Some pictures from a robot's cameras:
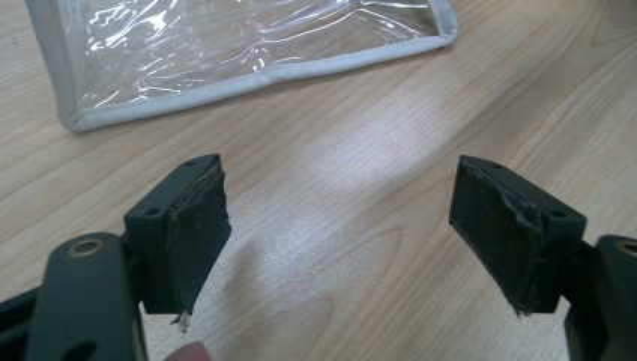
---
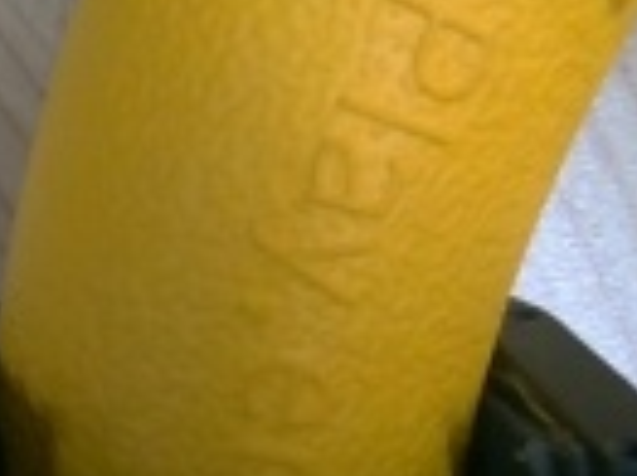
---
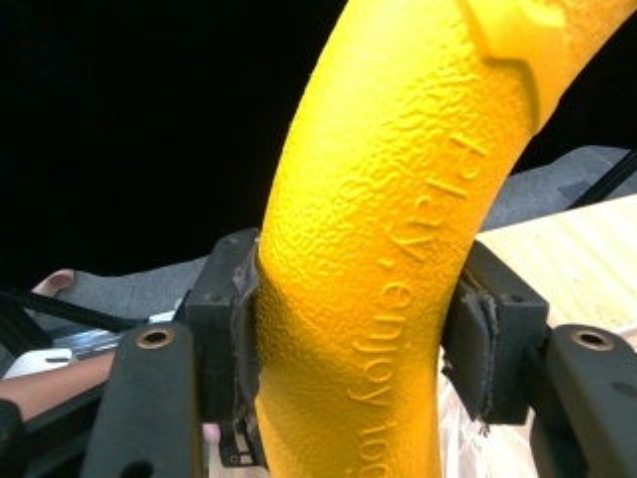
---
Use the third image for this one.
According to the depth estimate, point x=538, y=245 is 0.507 m from the camera.
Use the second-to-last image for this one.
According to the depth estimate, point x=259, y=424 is 0.067 m from the camera.
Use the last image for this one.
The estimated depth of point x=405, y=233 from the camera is 0.068 m.
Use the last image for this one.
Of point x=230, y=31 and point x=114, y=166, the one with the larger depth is point x=114, y=166.
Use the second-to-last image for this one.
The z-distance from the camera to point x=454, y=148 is 0.067 m.
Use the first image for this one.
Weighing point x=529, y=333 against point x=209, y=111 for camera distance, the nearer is point x=529, y=333.
